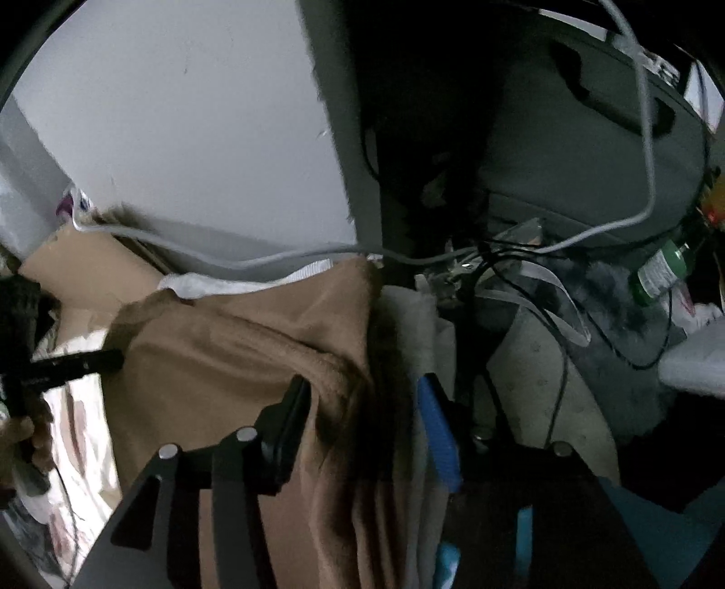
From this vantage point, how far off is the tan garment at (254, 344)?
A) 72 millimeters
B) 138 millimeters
B)
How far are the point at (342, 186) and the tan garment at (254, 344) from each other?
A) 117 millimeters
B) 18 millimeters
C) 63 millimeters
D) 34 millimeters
A)
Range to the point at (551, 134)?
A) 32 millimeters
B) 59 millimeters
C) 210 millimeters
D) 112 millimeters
C)
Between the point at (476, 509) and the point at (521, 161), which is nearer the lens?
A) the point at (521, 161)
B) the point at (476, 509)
B)
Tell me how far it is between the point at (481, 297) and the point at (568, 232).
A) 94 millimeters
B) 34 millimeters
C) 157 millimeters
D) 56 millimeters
C)
